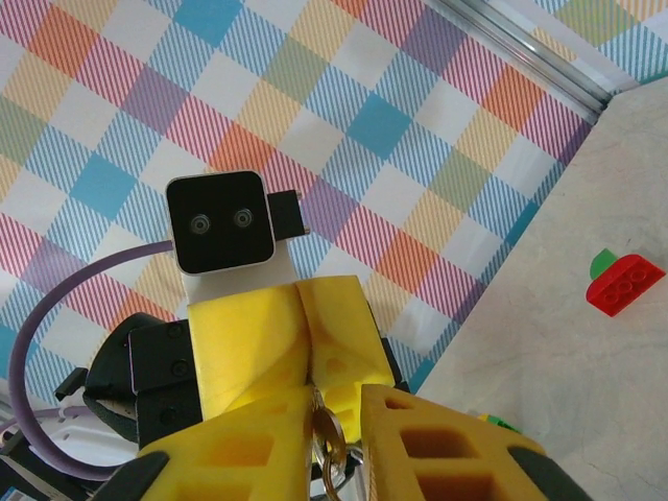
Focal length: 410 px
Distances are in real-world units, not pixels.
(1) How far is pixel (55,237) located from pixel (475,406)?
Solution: 73.1 cm
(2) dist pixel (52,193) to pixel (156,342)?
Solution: 70.2 cm
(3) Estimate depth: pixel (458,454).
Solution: 7.0 cm
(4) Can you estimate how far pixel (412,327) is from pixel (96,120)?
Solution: 66.8 cm
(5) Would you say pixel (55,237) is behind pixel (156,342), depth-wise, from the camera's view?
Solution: Yep
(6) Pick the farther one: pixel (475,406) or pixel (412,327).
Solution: Pixel (412,327)
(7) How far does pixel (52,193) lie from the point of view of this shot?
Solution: 70.5 cm
